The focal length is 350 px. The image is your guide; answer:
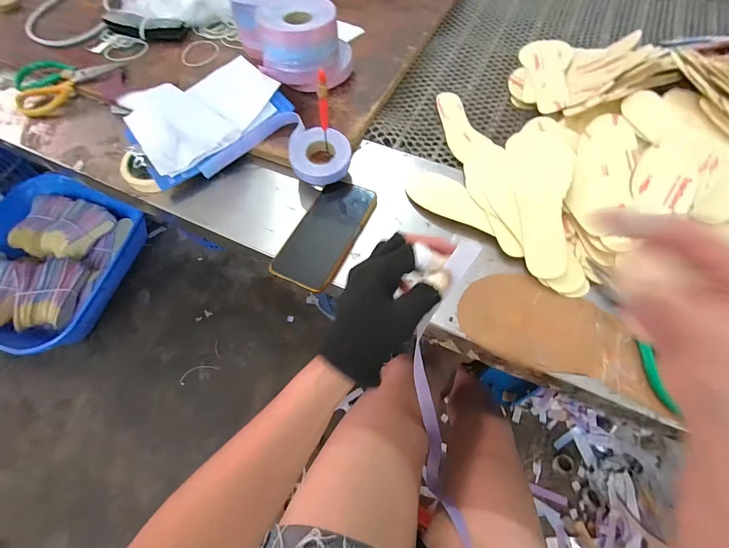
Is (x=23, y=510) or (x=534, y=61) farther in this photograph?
(x=23, y=510)

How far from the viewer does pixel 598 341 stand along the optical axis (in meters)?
0.371

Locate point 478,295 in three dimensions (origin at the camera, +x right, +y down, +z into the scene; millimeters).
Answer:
(132, 25, 411)

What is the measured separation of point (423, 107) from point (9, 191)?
1501mm

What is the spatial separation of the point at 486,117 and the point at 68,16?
2.771ft

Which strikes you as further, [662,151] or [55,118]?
[55,118]

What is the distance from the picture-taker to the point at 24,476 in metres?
1.033

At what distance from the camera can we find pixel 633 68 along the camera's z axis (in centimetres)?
46.4

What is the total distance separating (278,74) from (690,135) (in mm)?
551

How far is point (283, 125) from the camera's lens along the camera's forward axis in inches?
20.32

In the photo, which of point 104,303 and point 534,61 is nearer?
point 534,61

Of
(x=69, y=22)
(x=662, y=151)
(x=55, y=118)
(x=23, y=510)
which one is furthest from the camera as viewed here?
(x=23, y=510)

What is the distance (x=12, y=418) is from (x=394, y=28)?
1.452 metres

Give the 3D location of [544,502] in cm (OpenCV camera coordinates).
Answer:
(45.5, 57.8, 89.4)

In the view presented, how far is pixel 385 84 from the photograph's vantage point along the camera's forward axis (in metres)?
0.572

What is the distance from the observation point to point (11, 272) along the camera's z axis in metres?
1.096

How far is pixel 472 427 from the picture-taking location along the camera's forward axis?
57.1cm

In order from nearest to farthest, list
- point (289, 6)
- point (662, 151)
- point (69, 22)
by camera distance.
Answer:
1. point (662, 151)
2. point (289, 6)
3. point (69, 22)

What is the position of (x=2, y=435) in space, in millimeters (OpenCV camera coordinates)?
(-1042, 463, 1017)

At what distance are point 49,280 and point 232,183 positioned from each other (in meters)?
0.993

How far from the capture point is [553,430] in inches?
38.55

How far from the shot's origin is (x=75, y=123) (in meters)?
0.573

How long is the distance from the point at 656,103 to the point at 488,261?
0.306m
